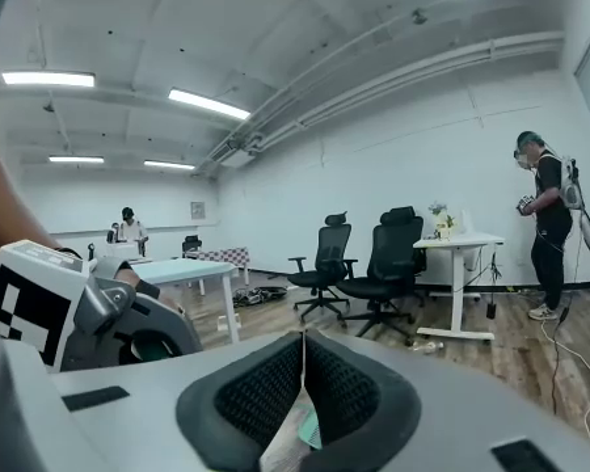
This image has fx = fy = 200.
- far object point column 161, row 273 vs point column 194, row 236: Point column 194, row 236.
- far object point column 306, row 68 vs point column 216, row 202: Point column 216, row 202.
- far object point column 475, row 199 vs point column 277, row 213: Point column 277, row 213.
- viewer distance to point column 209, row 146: 448 cm.
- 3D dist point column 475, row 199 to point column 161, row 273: 304 cm.
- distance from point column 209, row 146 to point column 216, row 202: 187 cm.
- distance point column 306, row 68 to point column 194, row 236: 416 cm.
